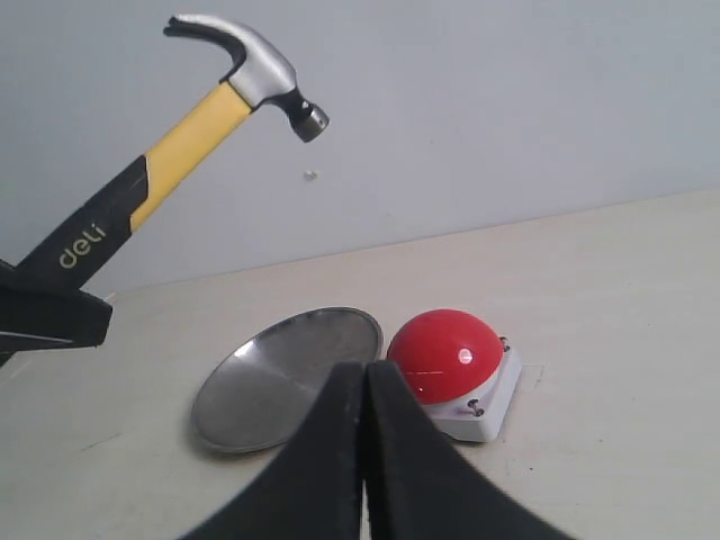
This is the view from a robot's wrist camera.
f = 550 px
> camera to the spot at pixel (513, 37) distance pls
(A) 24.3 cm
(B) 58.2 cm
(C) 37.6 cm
(B)
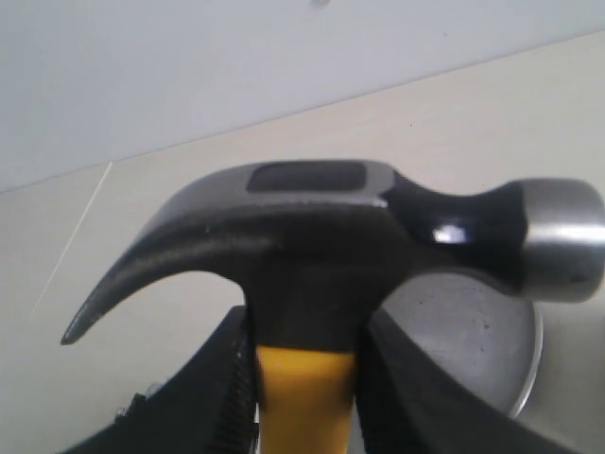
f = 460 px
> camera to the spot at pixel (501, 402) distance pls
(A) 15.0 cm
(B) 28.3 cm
(B)
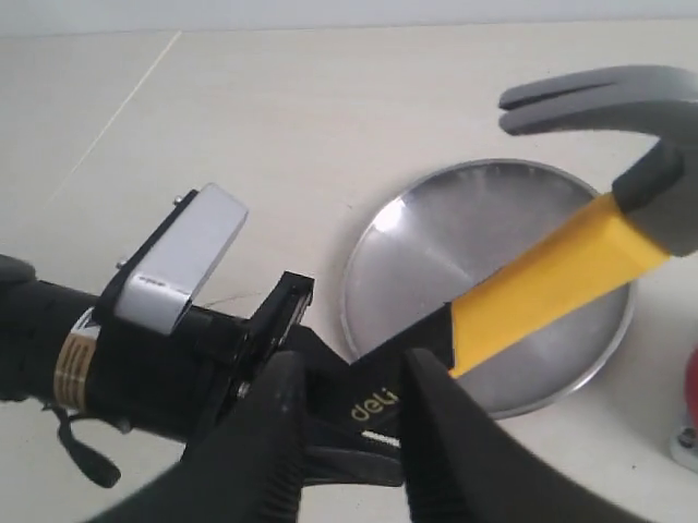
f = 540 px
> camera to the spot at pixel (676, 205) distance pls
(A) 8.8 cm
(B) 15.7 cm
(B)
